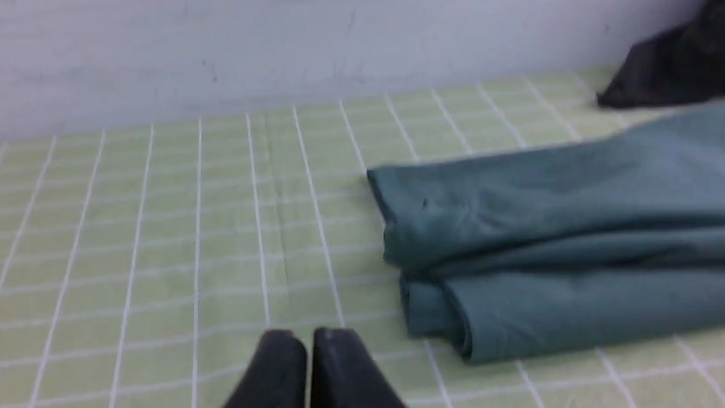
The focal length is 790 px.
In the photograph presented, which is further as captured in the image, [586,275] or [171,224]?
[171,224]

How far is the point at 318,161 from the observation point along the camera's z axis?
2.273ft

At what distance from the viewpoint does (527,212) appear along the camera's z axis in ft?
1.697

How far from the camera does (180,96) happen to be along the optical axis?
2.541 feet

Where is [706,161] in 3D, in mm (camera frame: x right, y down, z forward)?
(240, -30, 583)

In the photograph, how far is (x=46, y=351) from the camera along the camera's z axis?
19.34 inches

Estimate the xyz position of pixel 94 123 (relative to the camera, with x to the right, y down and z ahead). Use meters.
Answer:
(-0.268, -0.081, 0.771)

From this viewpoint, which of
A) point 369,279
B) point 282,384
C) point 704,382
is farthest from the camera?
point 369,279

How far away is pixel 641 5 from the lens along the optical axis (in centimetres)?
83.5

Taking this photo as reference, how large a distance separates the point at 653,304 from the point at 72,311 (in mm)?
367

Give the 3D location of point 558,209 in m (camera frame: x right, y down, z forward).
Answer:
(0.123, 0.003, 0.515)

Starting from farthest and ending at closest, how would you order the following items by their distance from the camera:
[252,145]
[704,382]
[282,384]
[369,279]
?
[252,145] → [369,279] → [704,382] → [282,384]

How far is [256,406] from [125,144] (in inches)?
27.32

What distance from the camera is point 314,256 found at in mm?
568

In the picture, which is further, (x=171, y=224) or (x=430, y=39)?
(x=430, y=39)

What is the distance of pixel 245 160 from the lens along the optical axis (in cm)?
70.3

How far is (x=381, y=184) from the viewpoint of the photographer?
624mm

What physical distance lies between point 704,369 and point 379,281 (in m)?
0.198

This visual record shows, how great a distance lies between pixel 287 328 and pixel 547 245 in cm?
16.9

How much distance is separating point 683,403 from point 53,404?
349 millimetres

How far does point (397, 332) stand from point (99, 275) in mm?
222

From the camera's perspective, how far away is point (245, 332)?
0.498m
